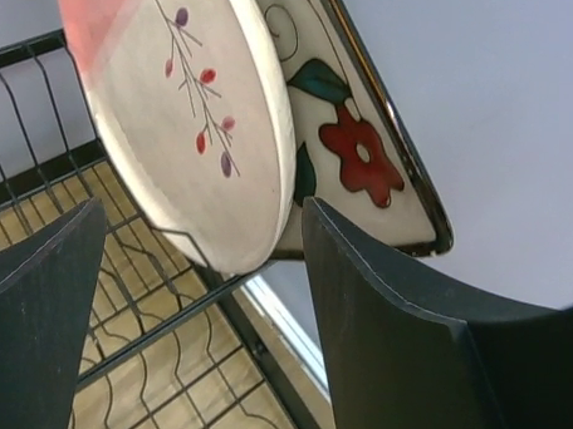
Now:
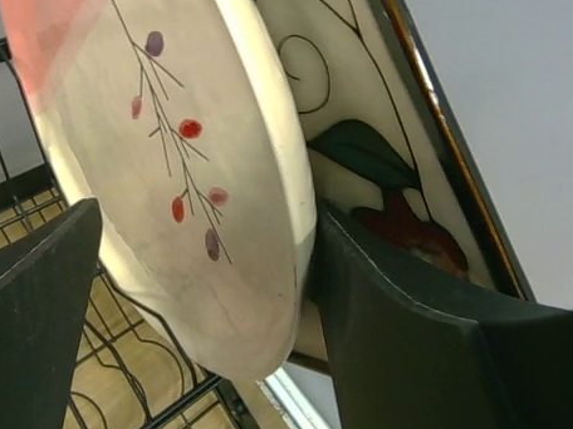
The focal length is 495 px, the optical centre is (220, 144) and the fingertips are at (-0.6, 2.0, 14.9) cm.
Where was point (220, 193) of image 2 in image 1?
[230, 121]
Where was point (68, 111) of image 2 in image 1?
[114, 81]
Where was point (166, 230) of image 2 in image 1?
[192, 162]
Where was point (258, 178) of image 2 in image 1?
[254, 105]
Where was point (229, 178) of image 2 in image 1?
[235, 108]
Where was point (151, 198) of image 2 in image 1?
[180, 139]
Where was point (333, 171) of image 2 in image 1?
[305, 100]
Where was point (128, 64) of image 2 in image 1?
[162, 35]
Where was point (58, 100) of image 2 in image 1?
[105, 74]
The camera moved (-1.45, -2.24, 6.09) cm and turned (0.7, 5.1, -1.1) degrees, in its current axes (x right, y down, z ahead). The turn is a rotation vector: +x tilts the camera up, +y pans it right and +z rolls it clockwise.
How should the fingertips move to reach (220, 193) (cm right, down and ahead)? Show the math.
In image 1: (230, 121)
Lens distortion: small
Without the rotation = (230, 121) rotated by (-0.7, -5.1, 1.1) degrees = (186, 127)
Disparity in y = 127 - 193 = -66 px
Pixels from centre = 127 - 144 = -17 px
Depth = (focal length × move down - pixels from centre × move ahead) / disparity = (495 × (-2.24) - (-17) × 6.09) / (-66) = (-1108.8 - (-103.53)) / (-66) = -1005.27 / (-66) = 15.2 cm
Right of the camera = (x - centre x) × depth / focal length = (220 - 220) × 15.2 / 495 = 0.0 cm
Down from the camera = (y - centre y) × depth / focal length = (193 - 144) × 15.2 / 495 = 1.5 cm
From the fingertips = (right, down, depth) - fingertips = (0.0, 1.5, 15.2) - (-0.6, 2.0, 14.9) = (0.6, -0.5, 0.3) cm
Between the fingers? maybe
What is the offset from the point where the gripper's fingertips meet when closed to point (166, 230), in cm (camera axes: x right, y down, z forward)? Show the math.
In image 1: (192, 162)
Lens distortion: small
Without the rotation = (192, 162) rotated by (-0.7, -5.1, 1.1) degrees = (147, 167)
Disparity in y = 167 - 230 = -63 px
Pixels from centre = 167 - 144 = 23 px
Depth = (focal length × move down - pixels from centre × move ahead) / disparity = (495 × (-2.24) - 23 × 6.09) / (-63) = (-1108.8 - 140.07) / (-63) = -1248.87 / (-63) = 19.8 cm
Right of the camera = (x - centre x) × depth / focal length = (166 - 220) × 19.8 / 495 = -2.2 cm
Down from the camera = (y - centre y) × depth / focal length = (230 - 144) × 19.8 / 495 = 3.4 cm
From the fingertips = (right, down, depth) - fingertips = (-2.2, 3.4, 19.8) - (-0.6, 2.0, 14.9) = (-1.6, 1.4, 4.9) cm
Between the fingers? no
